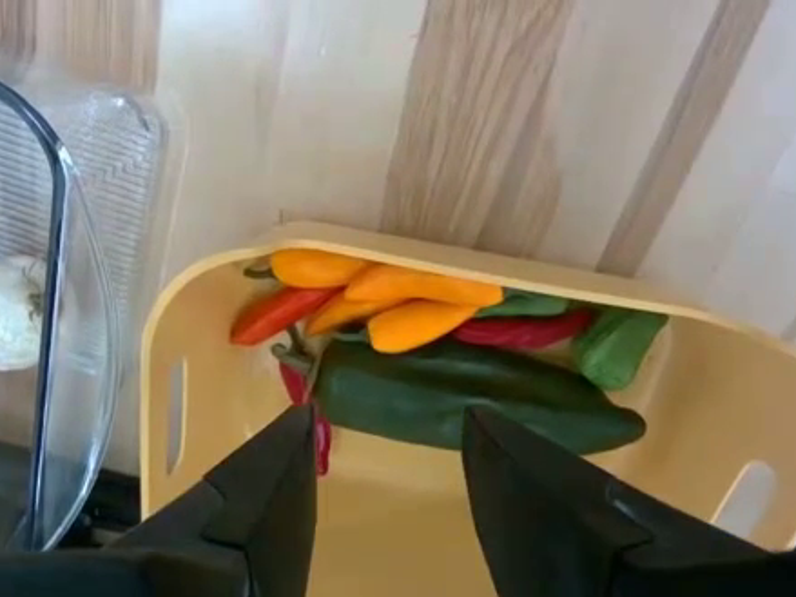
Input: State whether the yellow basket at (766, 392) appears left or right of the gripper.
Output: right
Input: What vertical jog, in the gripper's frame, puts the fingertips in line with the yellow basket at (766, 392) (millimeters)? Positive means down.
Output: 25
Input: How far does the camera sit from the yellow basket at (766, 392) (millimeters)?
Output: 184
